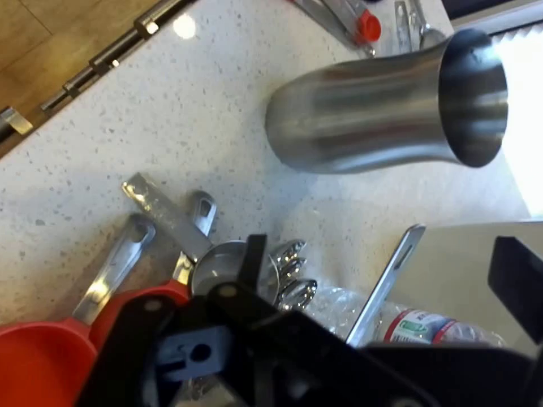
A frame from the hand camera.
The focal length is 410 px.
[request] From this vantage point, how far off is the surface at (327, 228)?
[reply] 37.5 cm.
[request] The surface at (309, 150) vs the surface at (517, 54): is the first one nearer the camera? Answer yes or no.
[reply] Yes.
[request] The surface at (534, 260) vs the surface at (34, 111): is the first one nearer the camera? Answer yes or no.
[reply] Yes.
[request] Does the surface at (294, 52) lie farther from the camera than the surface at (376, 360)? Answer yes or no.
[reply] Yes.
